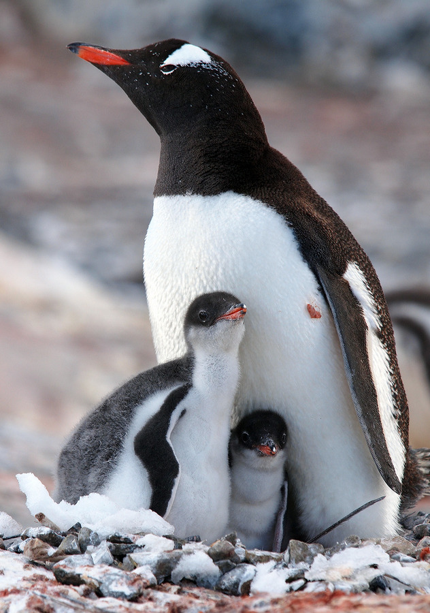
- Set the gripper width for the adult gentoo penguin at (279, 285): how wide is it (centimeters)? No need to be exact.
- 30 centimetres
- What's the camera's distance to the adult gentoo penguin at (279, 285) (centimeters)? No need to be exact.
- Estimated at 139 centimetres.
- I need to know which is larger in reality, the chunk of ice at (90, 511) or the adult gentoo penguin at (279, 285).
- The adult gentoo penguin wins.
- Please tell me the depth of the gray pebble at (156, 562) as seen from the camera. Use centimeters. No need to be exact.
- The camera is 119 centimetres from the gray pebble at (156, 562).
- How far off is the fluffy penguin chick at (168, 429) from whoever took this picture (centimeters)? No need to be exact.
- Looks like 129 centimetres.
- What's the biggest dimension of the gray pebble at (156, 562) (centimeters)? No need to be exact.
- 6 centimetres, roughly.
